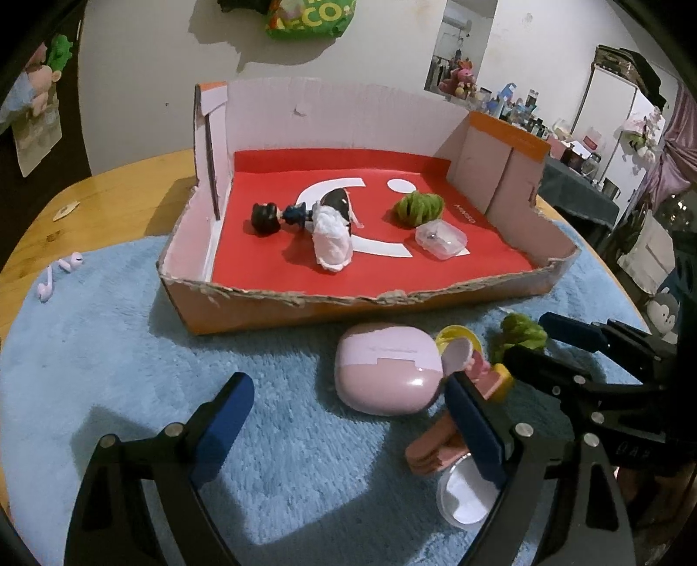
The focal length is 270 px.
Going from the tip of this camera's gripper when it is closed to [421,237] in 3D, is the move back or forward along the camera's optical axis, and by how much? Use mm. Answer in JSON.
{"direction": "forward", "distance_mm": 63}

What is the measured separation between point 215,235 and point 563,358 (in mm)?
281

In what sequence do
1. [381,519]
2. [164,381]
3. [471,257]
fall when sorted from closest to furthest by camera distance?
[381,519], [164,381], [471,257]

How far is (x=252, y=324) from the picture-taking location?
4.77 inches

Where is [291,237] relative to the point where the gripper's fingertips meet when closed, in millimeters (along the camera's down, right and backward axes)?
(-80, -41, -53)

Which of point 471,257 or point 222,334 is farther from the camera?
point 471,257

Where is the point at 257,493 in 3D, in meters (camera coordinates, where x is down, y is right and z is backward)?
(0.081, -0.039, -0.086)

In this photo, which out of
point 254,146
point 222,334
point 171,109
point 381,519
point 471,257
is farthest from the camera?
point 171,109

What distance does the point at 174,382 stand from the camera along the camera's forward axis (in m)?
0.109

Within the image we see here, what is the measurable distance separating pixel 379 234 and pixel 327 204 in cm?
5.9

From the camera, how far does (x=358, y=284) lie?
158 millimetres

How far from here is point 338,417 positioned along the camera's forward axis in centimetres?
11.5

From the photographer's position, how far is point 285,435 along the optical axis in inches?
4.16

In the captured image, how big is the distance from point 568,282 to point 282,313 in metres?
0.287

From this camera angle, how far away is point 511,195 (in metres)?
0.221

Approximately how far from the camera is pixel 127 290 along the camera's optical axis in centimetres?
13.6

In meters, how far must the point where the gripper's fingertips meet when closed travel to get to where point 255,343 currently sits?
0.050

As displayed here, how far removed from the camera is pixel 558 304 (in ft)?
0.617

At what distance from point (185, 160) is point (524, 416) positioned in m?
0.465

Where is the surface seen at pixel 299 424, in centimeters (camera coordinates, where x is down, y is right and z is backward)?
(5.5, -2.2, -11.0)

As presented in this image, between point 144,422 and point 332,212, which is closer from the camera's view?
point 144,422

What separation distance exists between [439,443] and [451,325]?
0.259 feet

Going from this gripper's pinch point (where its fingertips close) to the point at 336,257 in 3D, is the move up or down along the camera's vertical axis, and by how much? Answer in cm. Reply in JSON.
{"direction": "up", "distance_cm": 6.0}

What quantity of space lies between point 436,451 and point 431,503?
0.094 feet

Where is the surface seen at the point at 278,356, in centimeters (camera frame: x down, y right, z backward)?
(2.8, -3.6, -13.0)

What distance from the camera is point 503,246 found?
216 mm

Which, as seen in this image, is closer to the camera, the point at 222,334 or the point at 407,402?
the point at 407,402
